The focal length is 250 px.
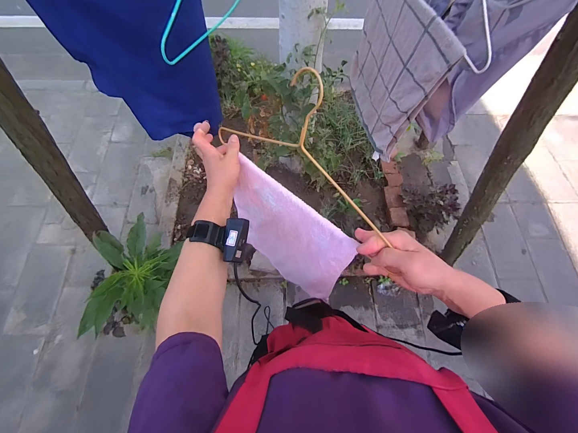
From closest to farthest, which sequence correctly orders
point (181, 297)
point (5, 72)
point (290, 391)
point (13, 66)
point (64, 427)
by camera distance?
point (290, 391) < point (181, 297) < point (5, 72) < point (64, 427) < point (13, 66)

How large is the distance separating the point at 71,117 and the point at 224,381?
219.5 centimetres

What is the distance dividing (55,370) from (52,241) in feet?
2.079

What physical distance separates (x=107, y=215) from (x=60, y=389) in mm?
865

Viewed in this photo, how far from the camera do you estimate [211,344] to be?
0.323 meters

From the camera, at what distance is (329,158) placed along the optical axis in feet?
3.531

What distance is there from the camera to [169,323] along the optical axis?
12.88 inches

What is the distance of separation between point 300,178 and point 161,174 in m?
0.895

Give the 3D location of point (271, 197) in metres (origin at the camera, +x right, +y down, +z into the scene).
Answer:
(-0.033, -0.036, 0.473)

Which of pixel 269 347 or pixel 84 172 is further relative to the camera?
pixel 84 172

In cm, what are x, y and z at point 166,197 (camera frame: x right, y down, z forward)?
(-73.7, -11.7, 150.6)

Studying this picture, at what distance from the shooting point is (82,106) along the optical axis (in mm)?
1770

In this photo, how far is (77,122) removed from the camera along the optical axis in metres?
1.718

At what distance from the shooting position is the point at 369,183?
1.556 metres

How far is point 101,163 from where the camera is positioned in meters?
1.588

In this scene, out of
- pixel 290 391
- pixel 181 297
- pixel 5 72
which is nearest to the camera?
pixel 290 391

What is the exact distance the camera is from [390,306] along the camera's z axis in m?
1.351

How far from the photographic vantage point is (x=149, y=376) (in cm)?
26.4

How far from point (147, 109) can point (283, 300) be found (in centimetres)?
108.3

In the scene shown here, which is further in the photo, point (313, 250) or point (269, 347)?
point (269, 347)

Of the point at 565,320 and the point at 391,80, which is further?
the point at 565,320

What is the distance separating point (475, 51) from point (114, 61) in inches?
26.02

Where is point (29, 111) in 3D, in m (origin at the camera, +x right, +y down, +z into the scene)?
(-0.594, -0.241, 0.573)
